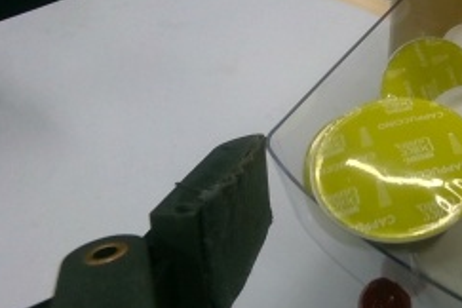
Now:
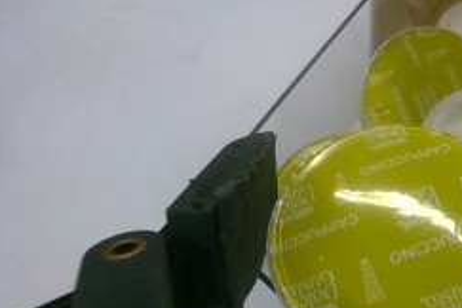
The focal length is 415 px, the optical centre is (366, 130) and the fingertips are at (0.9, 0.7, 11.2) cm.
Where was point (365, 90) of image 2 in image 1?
[384, 81]
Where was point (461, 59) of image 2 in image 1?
[459, 64]
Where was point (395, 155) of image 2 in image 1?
[403, 117]
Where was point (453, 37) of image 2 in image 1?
[454, 46]
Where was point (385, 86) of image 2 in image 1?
[398, 79]
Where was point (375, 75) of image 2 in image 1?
[392, 70]
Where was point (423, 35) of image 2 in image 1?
[430, 43]
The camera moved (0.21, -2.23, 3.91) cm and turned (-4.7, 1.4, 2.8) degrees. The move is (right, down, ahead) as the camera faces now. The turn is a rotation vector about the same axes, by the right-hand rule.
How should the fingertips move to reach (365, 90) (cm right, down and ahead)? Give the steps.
In image 1: (384, 81)
Lens distortion: small
With the camera's turn undone = (384, 81) rotated by (4.7, -1.4, -2.8) degrees = (371, 46)
Shift in y = 46 - 90 = -44 px
Pixels from centre = 46 - 130 = -84 px
Depth = (focal length * move down - pixels from centre * move ahead) / shift = (415 * (-2.23) - (-84) * 3.91) / (-44) = (-925.45 - (-328.44)) / (-44) = -597.01 / (-44) = 13.6 cm
Right of the camera = (x - centre x) * depth / focal length = (365 - 366) * 13.6 / 415 = 0.0 cm
Down from the camera = (y - centre y) * depth / focal length = (90 - 130) * 13.6 / 415 = -1.3 cm
Offset = (right, down, depth) - fingertips = (0.0, -1.3, 13.6) - (0.9, 0.7, 11.2) = (-0.9, -2.0, 2.4) cm
Between the fingers? no
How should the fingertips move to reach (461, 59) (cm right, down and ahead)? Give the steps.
In image 1: (459, 64)
Lens distortion: small
With the camera's turn undone = (459, 64) rotated by (4.7, -1.4, -2.8) degrees = (446, 25)
Shift in y = 25 - 59 = -34 px
Pixels from centre = 25 - 130 = -105 px
Depth = (focal length * move down - pixels from centre * move ahead) / shift = (415 * (-2.23) - (-105) * 3.91) / (-34) = (-925.45 - (-410.55)) / (-34) = -514.9 / (-34) = 15.1 cm
Right of the camera = (x - centre x) * depth / focal length = (461 - 366) * 15.1 / 415 = 3.5 cm
Down from the camera = (y - centre y) * depth / focal length = (59 - 130) * 15.1 / 415 = -2.6 cm
Offset = (right, down, depth) - fingertips = (3.5, -2.6, 15.1) - (0.9, 0.7, 11.2) = (2.6, -3.3, 3.9) cm
Between the fingers? no
